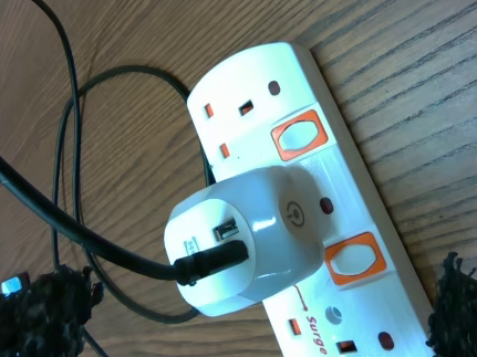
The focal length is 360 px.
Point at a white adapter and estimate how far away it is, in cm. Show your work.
Position in the image: (248, 209)
Opposite edges: (218, 182), (264, 298)
Size in the image = √((264 − 218)² + (298 − 182)²) = 125 px
Real size ≈ 4.6 cm
Distance from the camera = focal length × real size / size in the image = 360 × 4.6 / 125 = 13.2 cm
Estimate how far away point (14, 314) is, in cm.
6.7
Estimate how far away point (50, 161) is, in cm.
35.6
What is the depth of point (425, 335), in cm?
13.3
